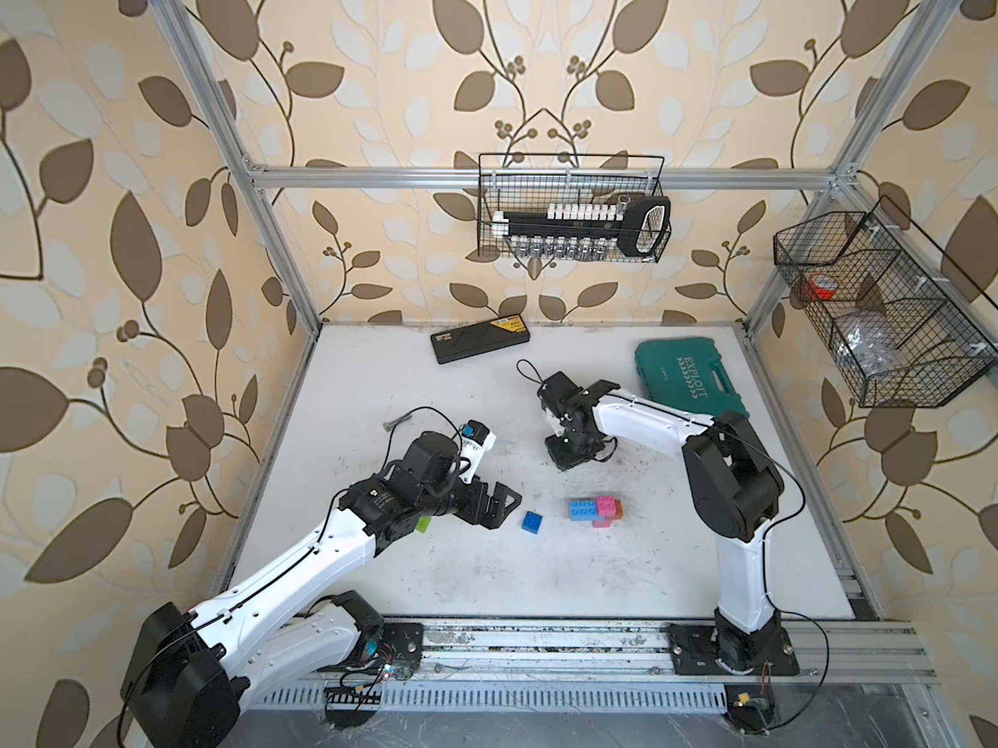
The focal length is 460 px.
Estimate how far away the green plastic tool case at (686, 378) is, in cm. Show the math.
Real size: about 21.8 cm
Edges: (639, 378), (733, 378)
Size in pixels = 733 - 639 = 94 px
Distance from the camera = focal length * real size / size in pixels = 460 * 21.8 / 94 = 106.7 cm
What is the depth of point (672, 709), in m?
0.706
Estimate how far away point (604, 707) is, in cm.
70.9
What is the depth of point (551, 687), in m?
0.725
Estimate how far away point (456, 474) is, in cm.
71.7
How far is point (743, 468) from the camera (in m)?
0.562
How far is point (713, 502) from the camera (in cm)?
53.5
